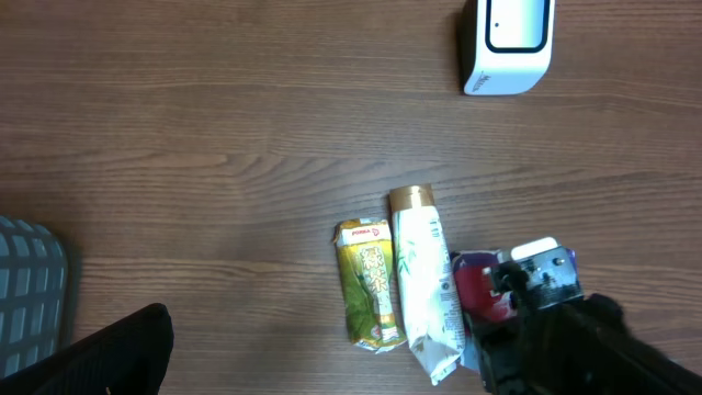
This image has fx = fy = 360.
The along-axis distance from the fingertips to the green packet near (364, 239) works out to 24.4cm.
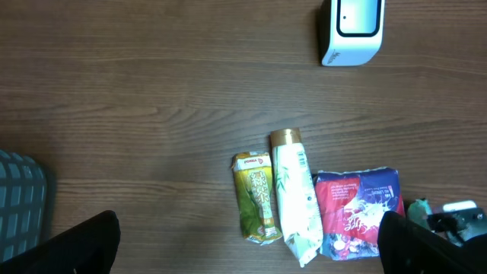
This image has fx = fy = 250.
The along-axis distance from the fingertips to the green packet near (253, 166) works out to 24.4cm.
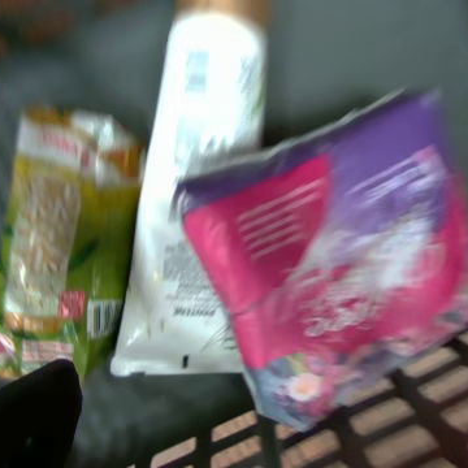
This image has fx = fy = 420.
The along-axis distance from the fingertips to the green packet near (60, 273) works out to 10.3cm.
